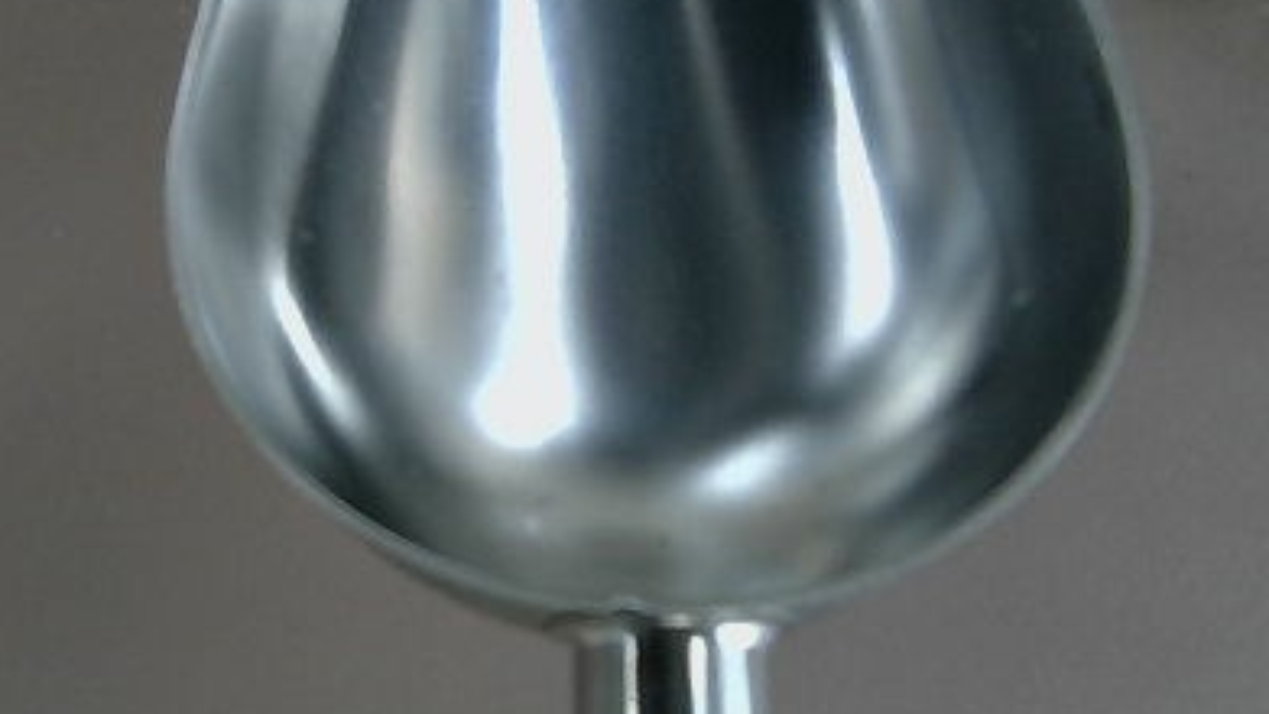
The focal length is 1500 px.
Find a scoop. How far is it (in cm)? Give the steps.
Position in the image: (653, 199)
Edges: (225, 392), (1092, 392)
Span in the image = 1092 − 225 = 867 px
True span ≈ 8.6 cm
Depth = focal length × true span / span in the image = 1500 × 8.6 / 867 = 14.9 cm
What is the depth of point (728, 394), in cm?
14.1
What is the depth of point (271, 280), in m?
0.141
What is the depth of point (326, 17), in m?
0.147
